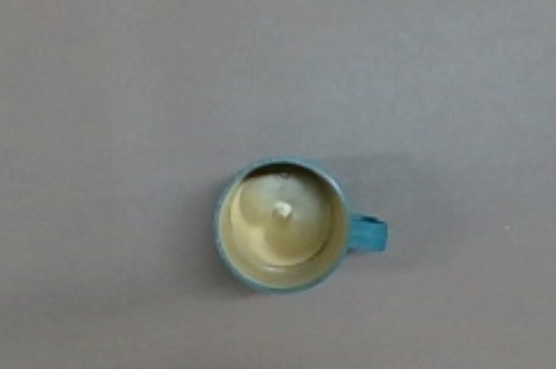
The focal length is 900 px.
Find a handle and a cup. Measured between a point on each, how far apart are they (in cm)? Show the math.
Handle: pixel (367, 231), depth ≈ 61.3 cm
Cup: pixel (284, 229), depth ≈ 62.3 cm
Difference across the image ≈ 5.7 cm
Depth difference = 62.3 - 61.3 = 1.0 cm
Straight-line distance = sqrt(difference across the image^2 + depth difference^2) = sqrt(5.7^2 + 1.0^2) = 5.8 cm
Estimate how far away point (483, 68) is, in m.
0.63
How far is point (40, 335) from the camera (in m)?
0.63
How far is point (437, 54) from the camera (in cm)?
63.2
